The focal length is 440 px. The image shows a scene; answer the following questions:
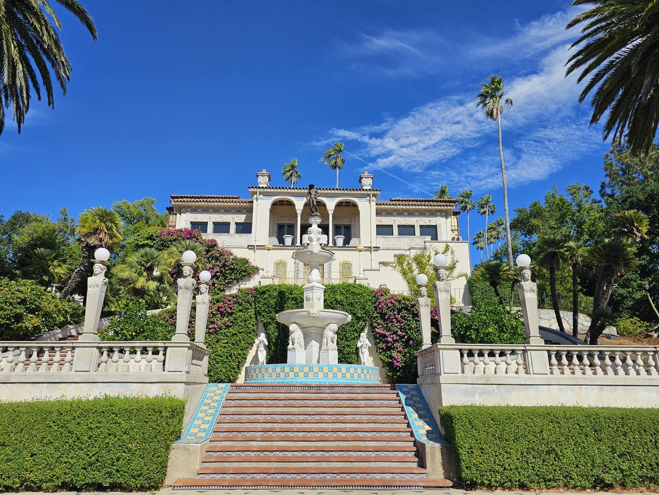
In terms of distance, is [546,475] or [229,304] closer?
[546,475]

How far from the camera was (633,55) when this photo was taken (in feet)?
46.0

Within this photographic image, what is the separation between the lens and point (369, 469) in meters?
10.2

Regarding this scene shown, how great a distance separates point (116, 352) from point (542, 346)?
1129 centimetres

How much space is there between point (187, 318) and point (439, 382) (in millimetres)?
7099

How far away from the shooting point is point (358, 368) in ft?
52.5

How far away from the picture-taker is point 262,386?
13.7 meters

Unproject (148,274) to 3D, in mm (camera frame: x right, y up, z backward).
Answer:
(-10435, -1534, -25311)

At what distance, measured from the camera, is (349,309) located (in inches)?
864

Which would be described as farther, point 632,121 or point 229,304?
point 229,304

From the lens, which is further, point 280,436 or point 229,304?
point 229,304

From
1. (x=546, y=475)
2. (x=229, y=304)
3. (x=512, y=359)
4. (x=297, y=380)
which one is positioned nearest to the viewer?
(x=546, y=475)

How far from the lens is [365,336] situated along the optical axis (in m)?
19.6

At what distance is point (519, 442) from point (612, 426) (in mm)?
2202

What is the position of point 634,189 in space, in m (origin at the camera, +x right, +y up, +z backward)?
(22.84, 4.39, -33.68)

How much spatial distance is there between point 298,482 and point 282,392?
3787 mm

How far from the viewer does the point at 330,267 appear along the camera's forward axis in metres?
34.9

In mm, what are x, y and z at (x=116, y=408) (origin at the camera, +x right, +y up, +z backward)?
(-4754, -3602, -9847)

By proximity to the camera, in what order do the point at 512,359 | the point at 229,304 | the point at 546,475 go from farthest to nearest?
the point at 229,304, the point at 512,359, the point at 546,475

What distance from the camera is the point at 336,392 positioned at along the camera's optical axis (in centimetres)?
1342

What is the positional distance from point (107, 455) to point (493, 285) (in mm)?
23427

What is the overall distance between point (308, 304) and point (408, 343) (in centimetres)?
589

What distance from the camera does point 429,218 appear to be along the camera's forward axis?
43068 millimetres
